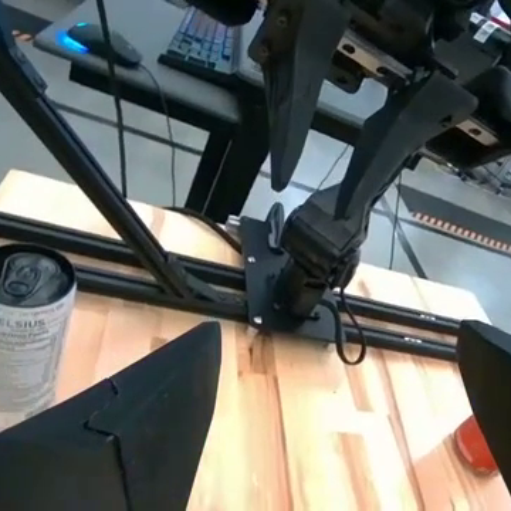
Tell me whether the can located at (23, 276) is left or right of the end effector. I'm going with left.
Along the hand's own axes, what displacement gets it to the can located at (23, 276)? You'd move 17.9 cm to the left, 5.1 cm down and 15.8 cm forward.
